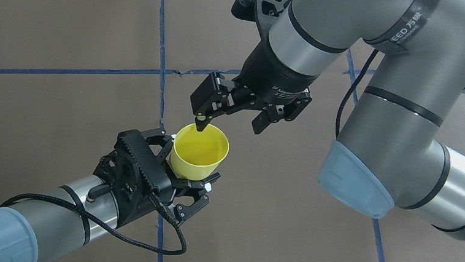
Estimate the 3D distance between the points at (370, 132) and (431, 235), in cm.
52.6
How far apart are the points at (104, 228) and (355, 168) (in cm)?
28.2
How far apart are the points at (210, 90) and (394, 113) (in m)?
0.200
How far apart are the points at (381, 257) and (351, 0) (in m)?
0.570
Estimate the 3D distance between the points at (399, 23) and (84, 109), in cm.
62.1
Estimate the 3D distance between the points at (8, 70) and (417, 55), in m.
0.759
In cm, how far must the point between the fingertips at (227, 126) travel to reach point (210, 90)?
11.3
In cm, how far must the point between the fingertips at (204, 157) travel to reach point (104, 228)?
20.3
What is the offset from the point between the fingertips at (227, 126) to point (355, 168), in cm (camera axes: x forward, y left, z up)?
-21.1, -9.1, -3.7
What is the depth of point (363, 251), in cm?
77.3
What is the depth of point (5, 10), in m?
0.944
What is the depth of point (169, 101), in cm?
87.0
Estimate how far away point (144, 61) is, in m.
0.901
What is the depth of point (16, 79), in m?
0.889
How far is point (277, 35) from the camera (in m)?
0.446
